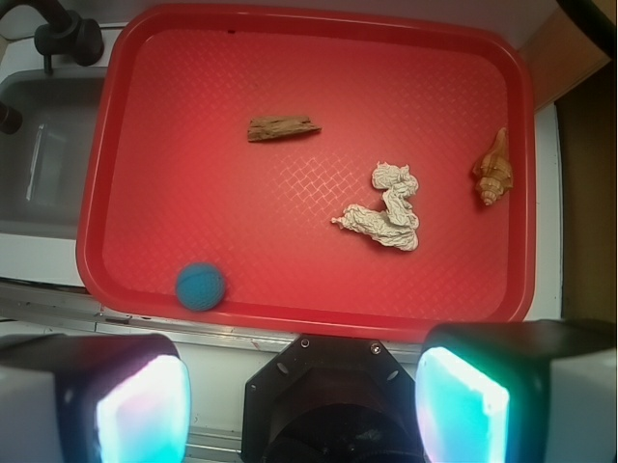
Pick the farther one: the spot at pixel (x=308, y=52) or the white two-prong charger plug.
I'd need a view that shows the white two-prong charger plug, and this one doesn't.
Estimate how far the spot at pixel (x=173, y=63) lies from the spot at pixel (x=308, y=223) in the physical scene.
It comes to 21.1 centimeters.
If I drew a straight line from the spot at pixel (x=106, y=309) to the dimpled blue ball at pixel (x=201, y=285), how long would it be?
Best guess: 10.6 centimeters.
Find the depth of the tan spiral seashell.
I'd say 27.6 centimeters.
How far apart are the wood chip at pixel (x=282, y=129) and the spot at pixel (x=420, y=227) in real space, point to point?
About 15.4 centimeters apart.
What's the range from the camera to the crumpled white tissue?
I'd say 26.5 centimeters.
